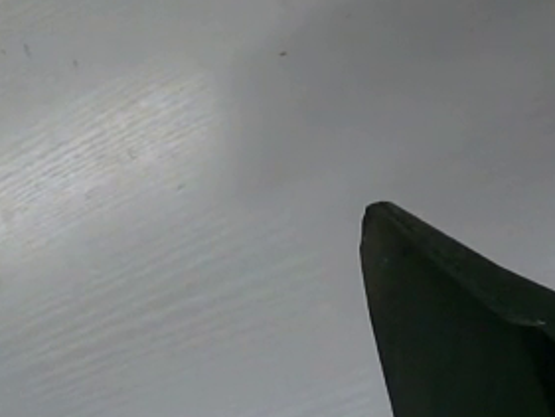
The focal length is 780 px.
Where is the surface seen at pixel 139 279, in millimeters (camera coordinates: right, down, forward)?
(-61, 31, 340)

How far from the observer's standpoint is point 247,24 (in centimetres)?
31.3

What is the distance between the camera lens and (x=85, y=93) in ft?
1.064

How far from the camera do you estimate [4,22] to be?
1.050 ft

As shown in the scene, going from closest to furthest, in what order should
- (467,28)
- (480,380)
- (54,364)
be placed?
1. (480,380)
2. (467,28)
3. (54,364)

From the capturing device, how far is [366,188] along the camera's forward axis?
12.75 inches

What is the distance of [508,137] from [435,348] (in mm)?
217

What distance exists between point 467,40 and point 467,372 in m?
0.228

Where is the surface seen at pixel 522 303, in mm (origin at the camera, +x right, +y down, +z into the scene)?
(29, 11, 100)

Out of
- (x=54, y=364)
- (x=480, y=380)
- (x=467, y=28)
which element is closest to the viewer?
(x=480, y=380)

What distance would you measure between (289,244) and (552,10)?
0.137 meters

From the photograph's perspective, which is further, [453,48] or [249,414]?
[249,414]

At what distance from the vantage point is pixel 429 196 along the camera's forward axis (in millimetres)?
323

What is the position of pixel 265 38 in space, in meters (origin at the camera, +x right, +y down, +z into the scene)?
(-0.005, -0.069, 0.314)

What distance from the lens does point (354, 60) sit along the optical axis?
313 mm

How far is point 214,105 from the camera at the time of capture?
0.321 meters

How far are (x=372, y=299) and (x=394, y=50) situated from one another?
0.601ft

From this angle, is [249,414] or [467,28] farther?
[249,414]

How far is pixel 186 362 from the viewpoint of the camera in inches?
13.63

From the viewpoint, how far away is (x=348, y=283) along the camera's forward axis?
33.3cm

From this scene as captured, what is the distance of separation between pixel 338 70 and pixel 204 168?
0.069 m

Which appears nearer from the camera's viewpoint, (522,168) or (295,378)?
(522,168)

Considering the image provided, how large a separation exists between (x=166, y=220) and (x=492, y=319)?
9.79 inches
